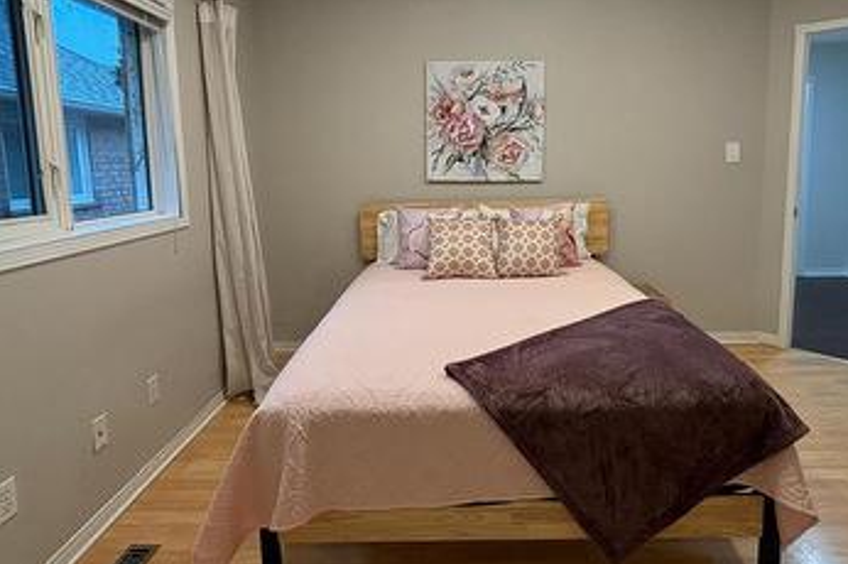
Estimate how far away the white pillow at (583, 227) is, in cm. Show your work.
Edges: (580, 201), (582, 260)
Real span ≈ 36.6 cm
Apparent span = √((582 − 580)² + (260 − 201)²) = 59 px
Focal length ≈ 530 px
Distance = focal length × real span / apparent span = 530 × 36.6 / 59 = 328.8 cm
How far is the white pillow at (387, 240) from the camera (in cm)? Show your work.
Edges: (387, 209), (387, 264)
Real span ≈ 33.8 cm
Apparent span = 264 − 209 = 55 px
Distance = focal length × real span / apparent span = 530 × 33.8 / 55 = 325.7 cm
